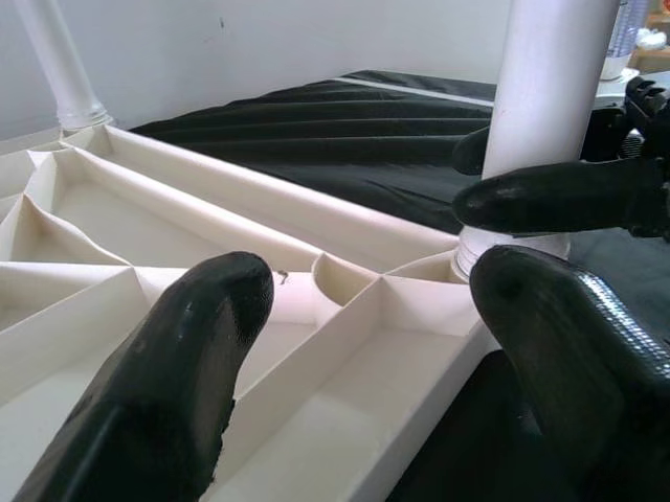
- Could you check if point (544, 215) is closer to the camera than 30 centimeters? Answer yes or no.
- yes
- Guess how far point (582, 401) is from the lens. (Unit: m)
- About 0.064 meters from the camera.
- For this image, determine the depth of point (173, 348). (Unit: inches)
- Estimated at 2.4 inches.
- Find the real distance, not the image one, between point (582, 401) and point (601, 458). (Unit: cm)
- Roughly 0.8 centimeters.
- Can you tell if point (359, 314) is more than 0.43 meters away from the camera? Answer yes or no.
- no
